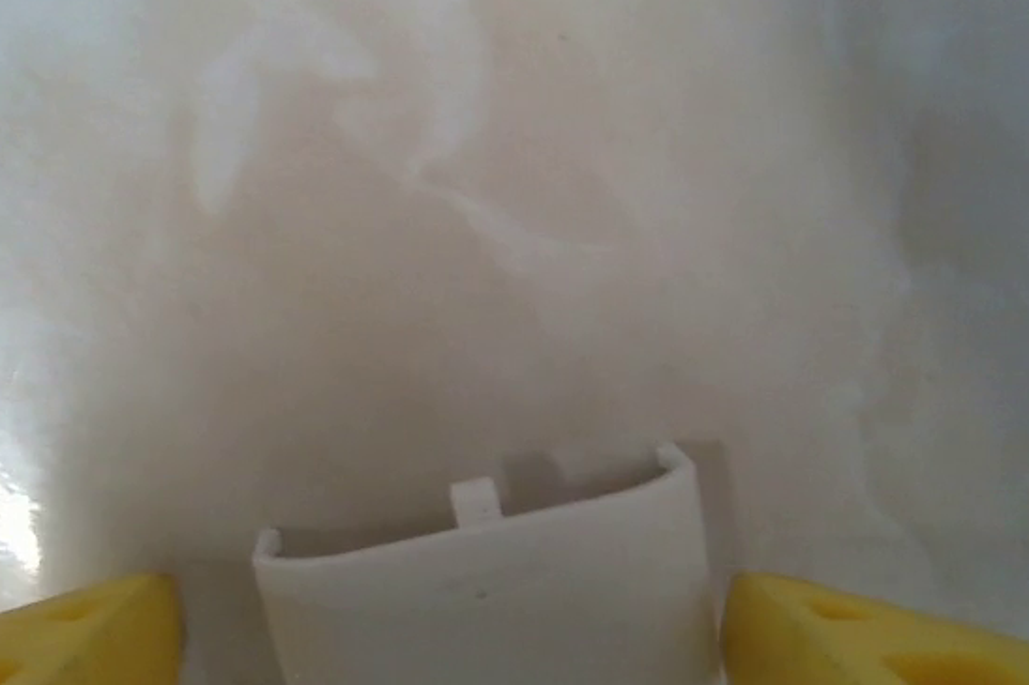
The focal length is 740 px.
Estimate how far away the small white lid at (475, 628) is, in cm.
9.2
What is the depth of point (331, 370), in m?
0.089
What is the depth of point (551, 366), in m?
0.092
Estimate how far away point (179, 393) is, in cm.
8.8
